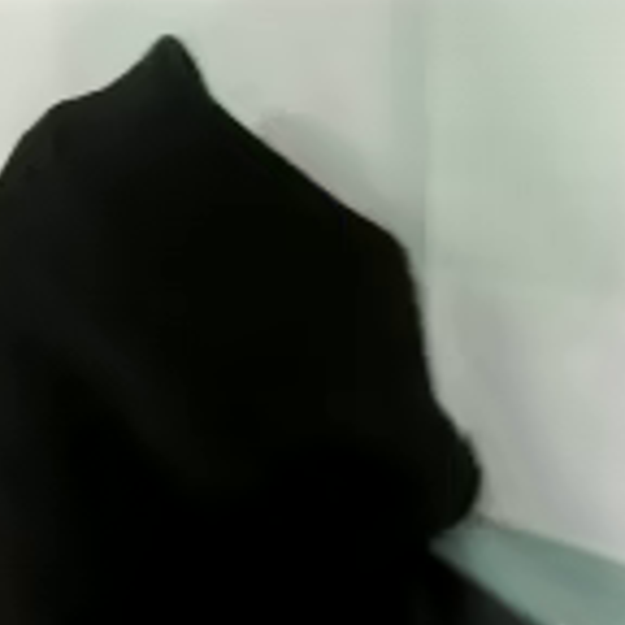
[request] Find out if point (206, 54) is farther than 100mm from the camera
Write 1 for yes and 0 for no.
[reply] 1
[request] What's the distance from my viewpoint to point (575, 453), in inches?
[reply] Roughly 6.1in
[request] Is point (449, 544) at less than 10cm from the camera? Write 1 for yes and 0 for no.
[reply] 0
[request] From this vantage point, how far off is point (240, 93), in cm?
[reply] Roughly 18.3cm
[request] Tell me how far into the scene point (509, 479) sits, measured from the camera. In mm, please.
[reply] Roughly 164mm
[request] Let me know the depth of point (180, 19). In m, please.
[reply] Roughly 0.188m
